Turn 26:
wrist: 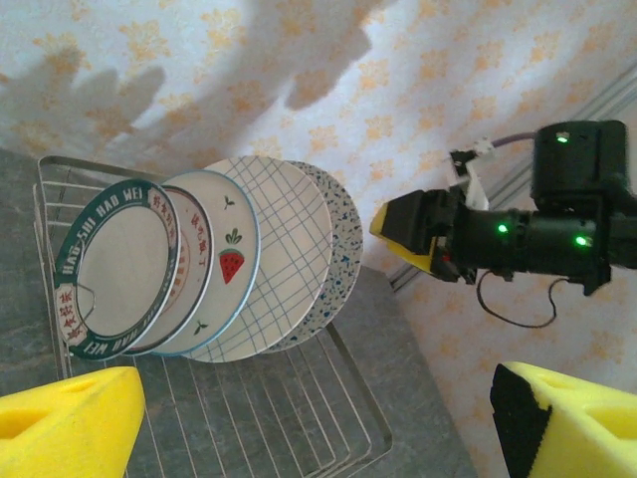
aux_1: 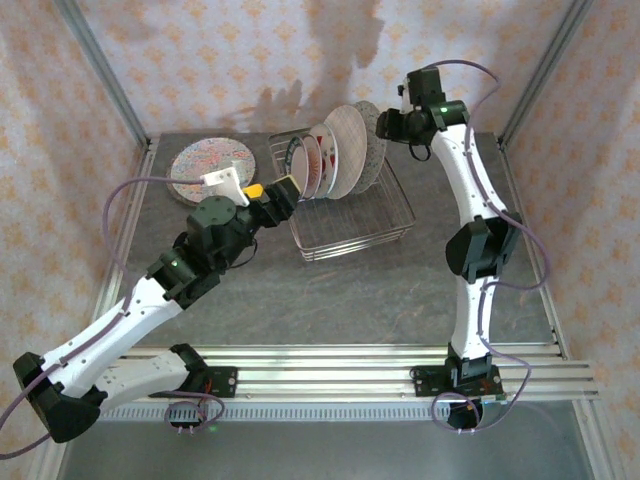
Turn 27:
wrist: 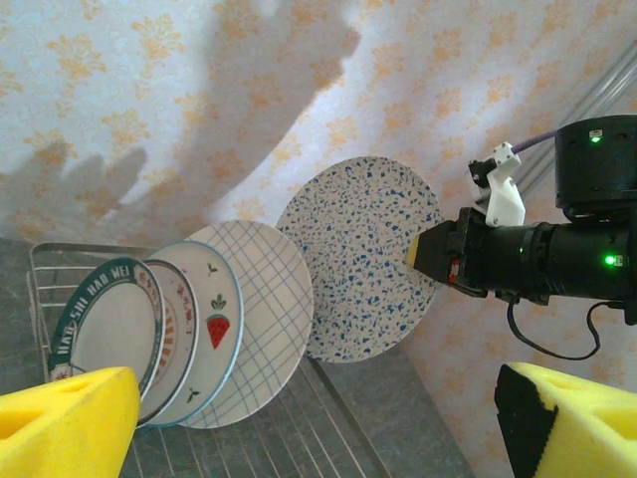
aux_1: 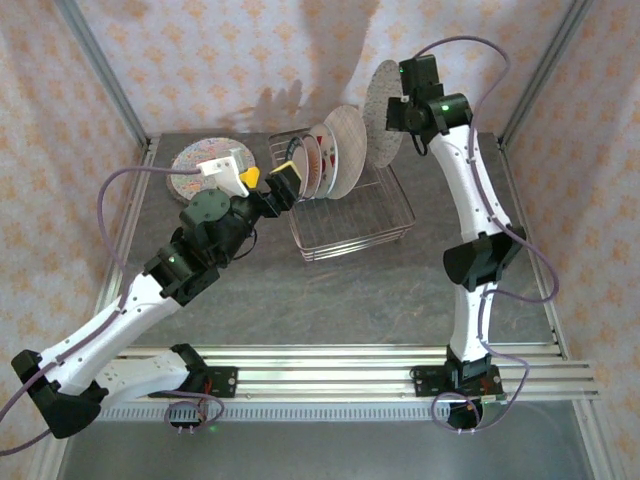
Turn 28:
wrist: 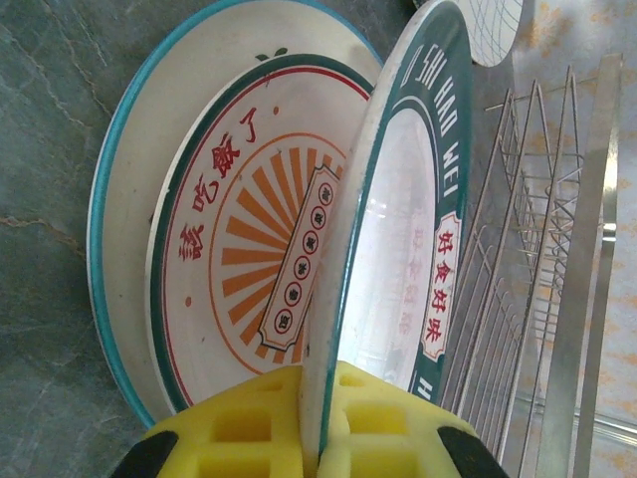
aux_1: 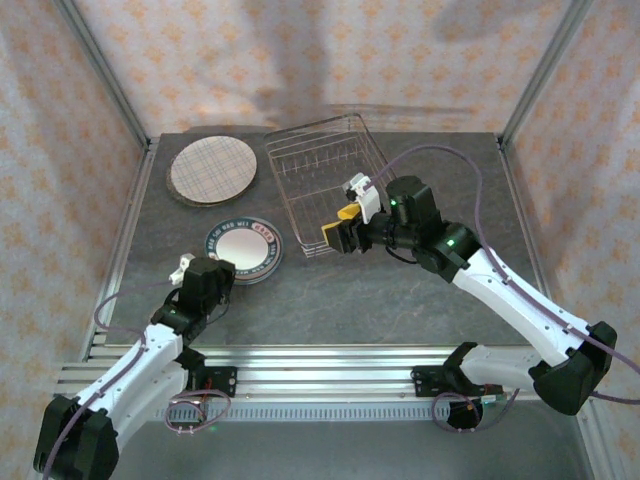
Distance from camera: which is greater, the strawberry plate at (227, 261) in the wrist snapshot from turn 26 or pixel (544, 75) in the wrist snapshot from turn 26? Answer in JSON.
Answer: {"estimate": "pixel (544, 75) in the wrist snapshot from turn 26"}
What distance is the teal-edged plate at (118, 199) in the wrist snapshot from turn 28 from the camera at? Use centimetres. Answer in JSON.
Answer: {"estimate_cm": 11.4}
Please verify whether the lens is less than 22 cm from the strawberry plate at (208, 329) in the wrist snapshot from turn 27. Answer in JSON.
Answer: {"estimate": false}
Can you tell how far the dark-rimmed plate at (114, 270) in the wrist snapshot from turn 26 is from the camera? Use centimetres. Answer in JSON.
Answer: {"estimate_cm": 39.2}
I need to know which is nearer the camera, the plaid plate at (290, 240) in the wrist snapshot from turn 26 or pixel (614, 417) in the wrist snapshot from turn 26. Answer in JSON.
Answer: {"estimate": "pixel (614, 417) in the wrist snapshot from turn 26"}
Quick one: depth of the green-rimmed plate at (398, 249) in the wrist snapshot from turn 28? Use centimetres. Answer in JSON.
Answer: {"estimate_cm": 16.9}
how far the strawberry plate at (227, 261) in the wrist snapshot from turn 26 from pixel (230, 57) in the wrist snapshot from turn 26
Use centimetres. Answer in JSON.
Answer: {"estimate_cm": 27.9}
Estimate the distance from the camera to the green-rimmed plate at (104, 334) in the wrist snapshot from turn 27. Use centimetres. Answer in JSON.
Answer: {"estimate_cm": 41.8}
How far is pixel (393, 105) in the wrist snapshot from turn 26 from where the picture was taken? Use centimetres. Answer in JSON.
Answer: {"estimate_cm": 62.2}
